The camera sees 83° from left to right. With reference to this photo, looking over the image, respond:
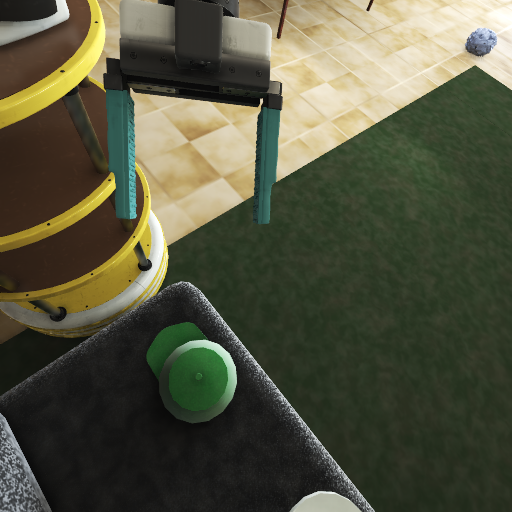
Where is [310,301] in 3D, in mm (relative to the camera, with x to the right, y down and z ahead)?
(247, 206, 1295)

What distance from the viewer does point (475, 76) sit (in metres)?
2.503

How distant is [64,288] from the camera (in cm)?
71.5

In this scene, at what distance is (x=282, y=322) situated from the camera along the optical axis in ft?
4.034

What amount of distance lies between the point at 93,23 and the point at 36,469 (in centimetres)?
80.5

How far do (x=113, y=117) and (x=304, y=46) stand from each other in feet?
8.611

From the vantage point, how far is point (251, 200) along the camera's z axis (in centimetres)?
149.2

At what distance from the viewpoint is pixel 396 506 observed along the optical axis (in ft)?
3.294

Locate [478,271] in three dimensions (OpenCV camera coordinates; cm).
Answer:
(119.5, 8.3, 153.6)

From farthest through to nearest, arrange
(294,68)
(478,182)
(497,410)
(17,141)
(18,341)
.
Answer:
(294,68), (478,182), (497,410), (18,341), (17,141)

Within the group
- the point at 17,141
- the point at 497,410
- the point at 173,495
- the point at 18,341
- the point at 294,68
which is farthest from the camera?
the point at 294,68

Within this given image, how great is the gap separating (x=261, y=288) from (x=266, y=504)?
0.793 m

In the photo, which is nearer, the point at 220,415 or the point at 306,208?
the point at 220,415

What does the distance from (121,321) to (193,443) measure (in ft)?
1.045

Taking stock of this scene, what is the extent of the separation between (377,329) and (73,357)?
3.807ft

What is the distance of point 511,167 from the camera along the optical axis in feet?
6.564

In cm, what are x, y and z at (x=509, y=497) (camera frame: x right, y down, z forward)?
(95.4, 90.9, 107.7)

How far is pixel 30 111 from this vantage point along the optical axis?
391 millimetres

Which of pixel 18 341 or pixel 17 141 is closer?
pixel 17 141

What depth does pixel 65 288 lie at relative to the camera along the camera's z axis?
71.6 centimetres

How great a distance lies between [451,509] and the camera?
3.373 ft

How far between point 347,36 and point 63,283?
2.912m
